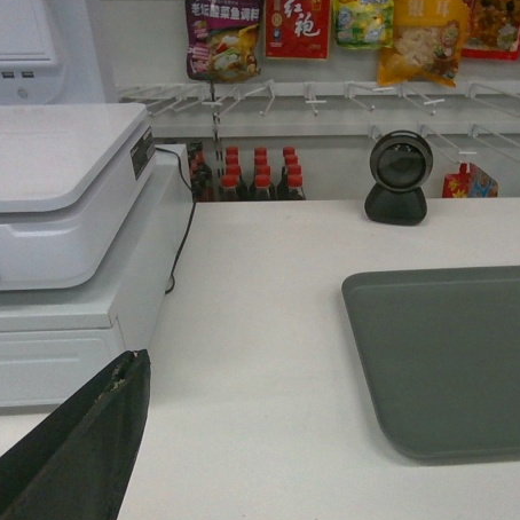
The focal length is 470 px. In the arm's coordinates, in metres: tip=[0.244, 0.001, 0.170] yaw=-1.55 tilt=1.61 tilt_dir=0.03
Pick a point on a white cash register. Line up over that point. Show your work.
White cash register: pixel (32, 237)
Where the gripper would land: below the picture
Offset right in the picture: about -0.187 m
Offset up in the picture: about 0.207 m
Picture right, in the arm's axes = (cos(yaw), sin(yaw)) = (cos(-1.55), sin(-1.55)) = (0.021, -1.000)
Picture up, in the arm's axes = (-sin(yaw), cos(yaw)) = (1.000, 0.021)
Move = offset right * picture right + offset up * picture up = -0.187 * (0.021, -1.000) + 0.207 * (1.000, 0.021) = (0.203, 0.191) m
New position = tip + move = (0.244, 0.001) + (0.203, 0.191) = (0.447, 0.192) m
Length of the move = sqrt(0.203^2 + 0.191^2) = 0.279 m
Lined up already (within 0.02 m)? 0.279 >= 0.02, so no
